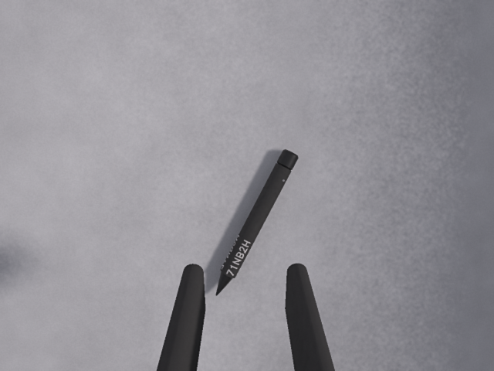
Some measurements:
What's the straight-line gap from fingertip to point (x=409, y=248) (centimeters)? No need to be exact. 16 cm
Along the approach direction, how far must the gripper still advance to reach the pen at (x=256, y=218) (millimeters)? 89 mm
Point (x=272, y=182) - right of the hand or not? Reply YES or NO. YES
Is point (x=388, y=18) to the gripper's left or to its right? right
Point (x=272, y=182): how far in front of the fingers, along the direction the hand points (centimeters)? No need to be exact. 10 cm
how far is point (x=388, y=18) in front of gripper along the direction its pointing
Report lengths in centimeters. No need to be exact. 14 cm
